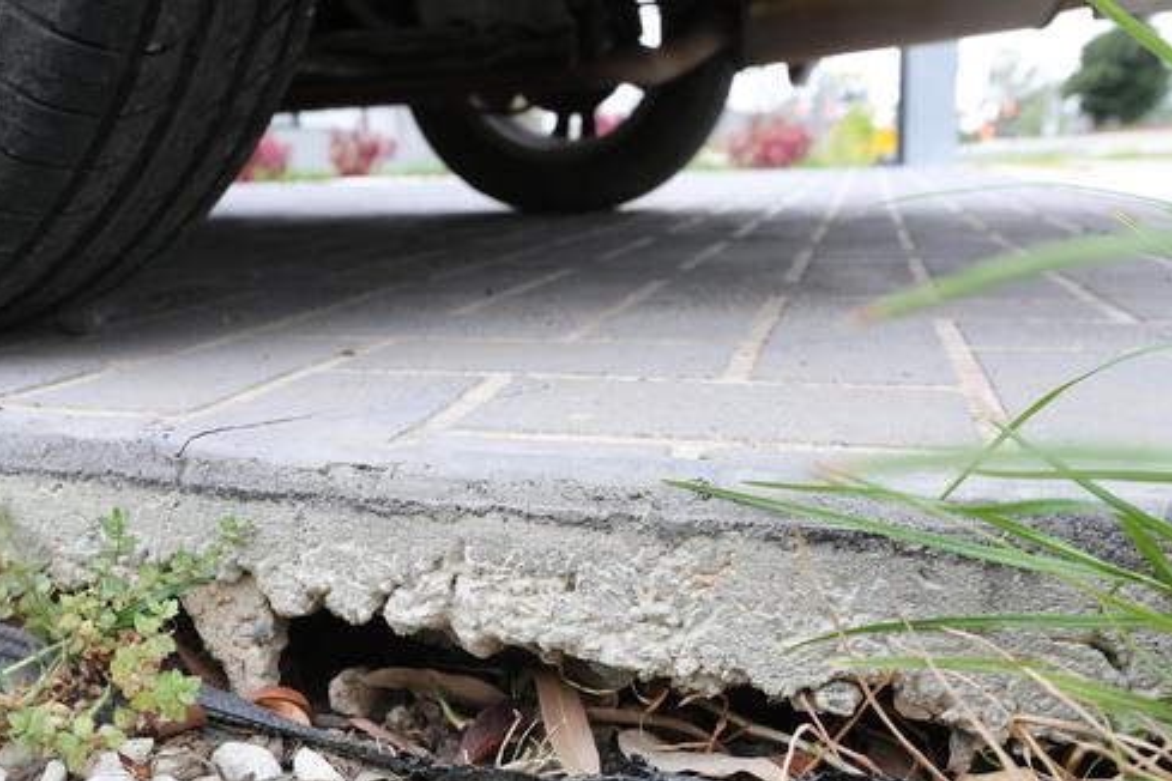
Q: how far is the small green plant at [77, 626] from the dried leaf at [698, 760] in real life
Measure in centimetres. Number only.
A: 21.7
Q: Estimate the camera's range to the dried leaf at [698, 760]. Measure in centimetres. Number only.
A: 56.8
